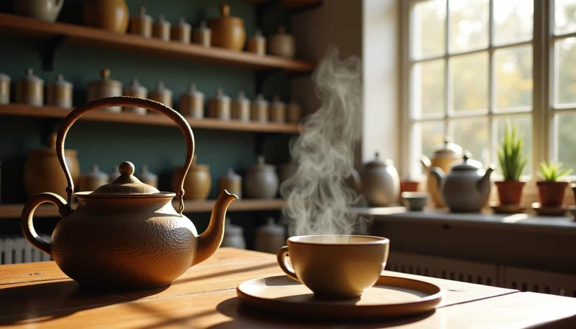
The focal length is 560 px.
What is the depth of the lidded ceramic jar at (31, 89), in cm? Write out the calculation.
Opposite edges: (30, 68), (30, 105)
True size ~ 16.7 cm
Size in pixels = 105 - 68 = 37 px
Depth = focal length * true size / size in pixels = 560 * 16.7 / 37 = 252.8 cm
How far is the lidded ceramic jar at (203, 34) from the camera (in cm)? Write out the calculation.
Opposite edges: (203, 21), (204, 46)
True size ~ 13.8 cm
Size in pixels = sqrt((204 - 203)**2 + (46 - 21)**2) = 25 px
Depth = focal length * true size / size in pixels = 560 * 13.8 / 25 = 309.1 cm
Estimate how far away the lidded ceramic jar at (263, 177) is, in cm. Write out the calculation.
Opposite edges: (261, 155), (261, 198)
True size ~ 24.7 cm
Size in pixels = 198 - 155 = 43 px
Depth = focal length * true size / size in pixels = 560 * 24.7 / 43 = 321.7 cm
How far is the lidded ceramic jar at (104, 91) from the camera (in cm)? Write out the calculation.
Opposite edges: (104, 68), (104, 110)
True size ~ 19.9 cm
Size in pixels = 110 - 68 = 42 px
Depth = focal length * true size / size in pixels = 560 * 19.9 / 42 = 265.3 cm
